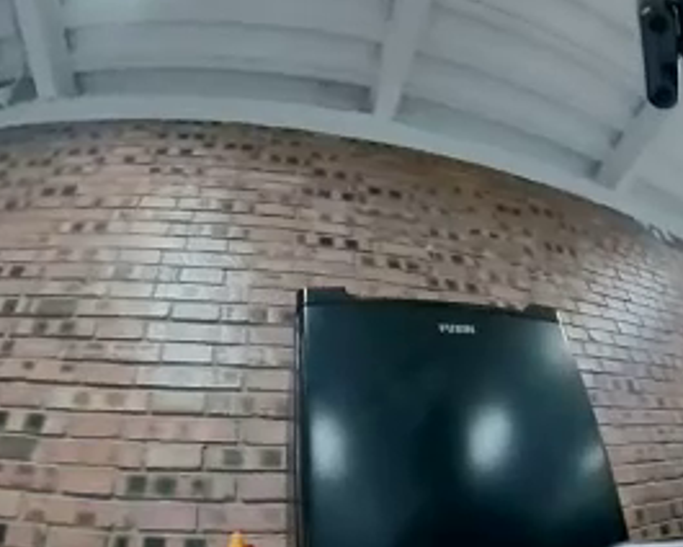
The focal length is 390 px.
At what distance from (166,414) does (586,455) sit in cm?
74.6

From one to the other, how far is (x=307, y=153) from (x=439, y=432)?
1282 millimetres

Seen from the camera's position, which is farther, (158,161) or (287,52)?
(287,52)

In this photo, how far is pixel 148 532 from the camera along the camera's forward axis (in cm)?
54.2

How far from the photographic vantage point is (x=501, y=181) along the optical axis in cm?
172.3

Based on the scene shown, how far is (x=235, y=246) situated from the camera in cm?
108.5

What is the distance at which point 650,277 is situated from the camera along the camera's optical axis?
1.604 m

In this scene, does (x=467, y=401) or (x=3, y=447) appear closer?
(x=467, y=401)

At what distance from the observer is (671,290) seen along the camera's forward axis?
63.05 inches

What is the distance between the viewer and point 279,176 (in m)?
1.359

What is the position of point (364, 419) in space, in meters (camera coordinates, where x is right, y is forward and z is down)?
(0.026, 0.399, 0.155)

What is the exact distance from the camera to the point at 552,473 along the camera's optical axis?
1.271ft

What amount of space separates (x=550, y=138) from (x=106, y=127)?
2166 mm

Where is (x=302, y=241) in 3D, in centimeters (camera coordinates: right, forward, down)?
(-11.0, 115.6, -9.5)

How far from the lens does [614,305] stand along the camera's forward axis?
53.15 inches

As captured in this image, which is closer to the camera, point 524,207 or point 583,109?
point 524,207

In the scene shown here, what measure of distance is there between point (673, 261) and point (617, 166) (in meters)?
0.641

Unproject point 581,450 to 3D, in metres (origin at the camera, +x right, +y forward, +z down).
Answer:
(0.312, 0.417, 0.205)

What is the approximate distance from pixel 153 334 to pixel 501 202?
138.5cm

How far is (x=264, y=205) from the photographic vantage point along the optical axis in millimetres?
1235

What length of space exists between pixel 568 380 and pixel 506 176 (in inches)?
58.18

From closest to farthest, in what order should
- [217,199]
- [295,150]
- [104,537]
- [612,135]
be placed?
[104,537] < [217,199] < [295,150] < [612,135]

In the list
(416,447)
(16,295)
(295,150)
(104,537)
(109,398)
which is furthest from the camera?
(295,150)
